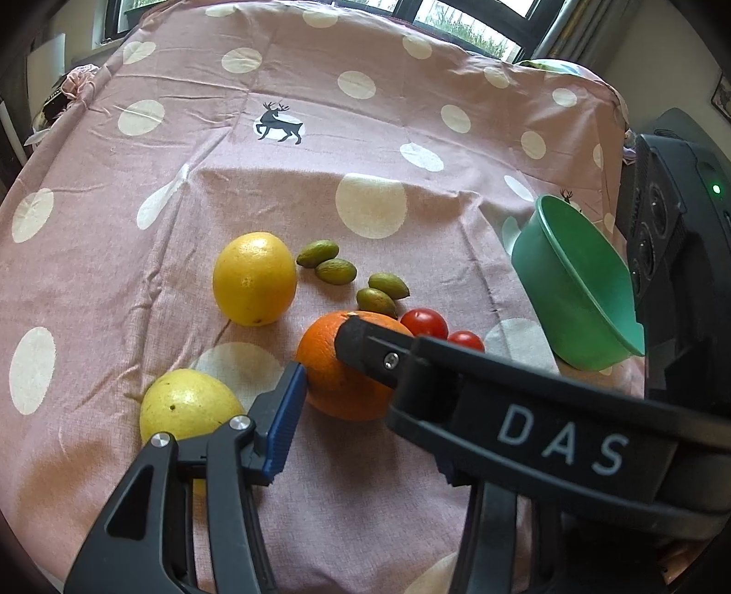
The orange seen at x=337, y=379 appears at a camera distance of 113 mm.
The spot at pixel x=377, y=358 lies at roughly 88 mm from the camera.
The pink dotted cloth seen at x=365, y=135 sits 345 mm from the camera.
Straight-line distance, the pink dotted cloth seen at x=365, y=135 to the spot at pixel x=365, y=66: 187 mm.
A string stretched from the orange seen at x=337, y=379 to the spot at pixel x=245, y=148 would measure 262 mm.
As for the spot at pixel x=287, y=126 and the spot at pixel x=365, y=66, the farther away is the spot at pixel x=365, y=66.
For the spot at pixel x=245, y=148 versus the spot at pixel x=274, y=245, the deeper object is the spot at pixel x=245, y=148.
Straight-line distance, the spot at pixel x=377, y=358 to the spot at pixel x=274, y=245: 97 mm.
